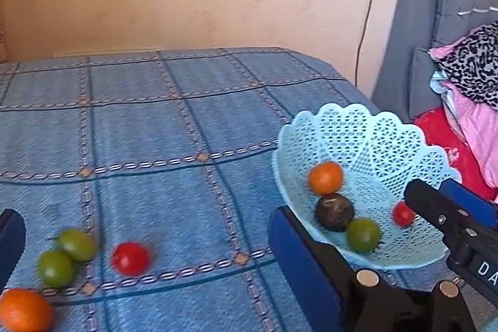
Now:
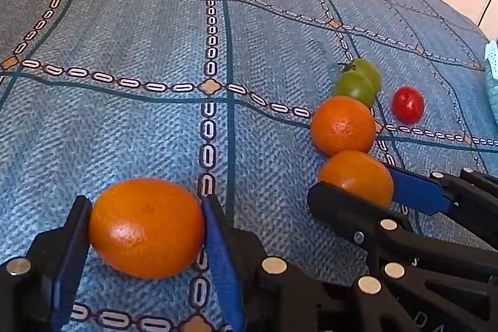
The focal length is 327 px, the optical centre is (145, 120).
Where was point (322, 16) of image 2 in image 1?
[76, 164]
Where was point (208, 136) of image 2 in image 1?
out of view
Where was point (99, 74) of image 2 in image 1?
out of view
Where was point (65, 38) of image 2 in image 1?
out of view
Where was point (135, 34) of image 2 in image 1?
out of view
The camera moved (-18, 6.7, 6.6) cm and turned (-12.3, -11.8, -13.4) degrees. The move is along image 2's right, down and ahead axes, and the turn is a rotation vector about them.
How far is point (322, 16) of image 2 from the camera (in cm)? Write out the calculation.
Same point in image 1: (76, 164)
Lens distortion: too large to triangulate
Depth by eye ≈ 28.1 cm
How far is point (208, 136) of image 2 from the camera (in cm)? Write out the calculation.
Same point in image 1: out of view, so can't triangulate
Depth by eye ≈ 16.6 cm
